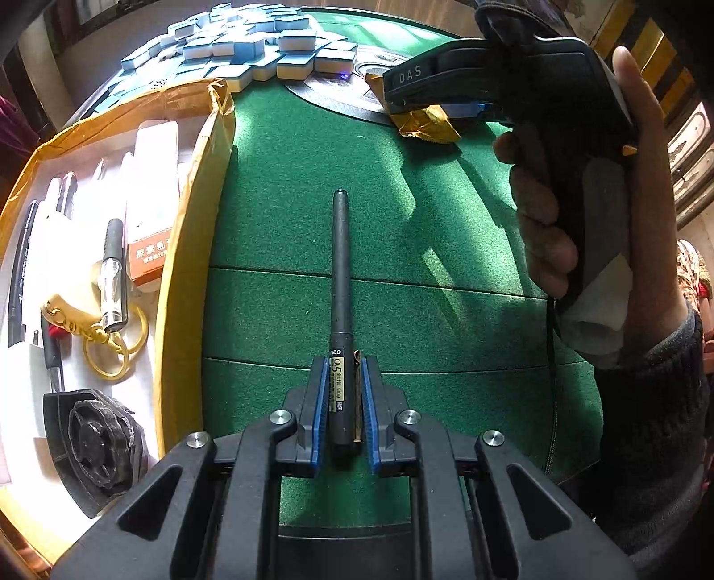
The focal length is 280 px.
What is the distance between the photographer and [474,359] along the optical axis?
140mm

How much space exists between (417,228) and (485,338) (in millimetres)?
80

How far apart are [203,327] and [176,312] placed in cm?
4.4

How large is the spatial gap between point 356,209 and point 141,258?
12.4cm

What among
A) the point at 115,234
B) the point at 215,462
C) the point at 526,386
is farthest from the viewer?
the point at 526,386

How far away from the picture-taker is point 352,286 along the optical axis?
0.481ft

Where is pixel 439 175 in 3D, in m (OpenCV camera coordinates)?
(0.073, -0.090, 0.186)

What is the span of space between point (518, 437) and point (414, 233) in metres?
0.145

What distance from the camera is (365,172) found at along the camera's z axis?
17.7cm

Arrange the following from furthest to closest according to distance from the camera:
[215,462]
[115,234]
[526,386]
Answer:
[526,386] > [115,234] > [215,462]

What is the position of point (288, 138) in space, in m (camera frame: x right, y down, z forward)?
(-0.042, -0.118, 0.183)

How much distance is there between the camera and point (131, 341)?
109mm

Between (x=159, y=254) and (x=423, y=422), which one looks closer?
(x=423, y=422)

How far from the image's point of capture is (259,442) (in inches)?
2.66

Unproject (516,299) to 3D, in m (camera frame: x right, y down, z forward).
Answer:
(0.115, 0.004, 0.158)

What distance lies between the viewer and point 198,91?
0.456 ft

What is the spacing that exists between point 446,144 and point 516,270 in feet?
0.408

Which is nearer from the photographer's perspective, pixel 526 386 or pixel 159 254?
pixel 159 254

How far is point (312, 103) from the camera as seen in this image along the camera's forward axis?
0.203m

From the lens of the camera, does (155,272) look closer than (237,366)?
Yes

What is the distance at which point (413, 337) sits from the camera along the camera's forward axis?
0.462ft

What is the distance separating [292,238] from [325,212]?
0.087ft

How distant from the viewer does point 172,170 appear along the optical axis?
0.118 meters
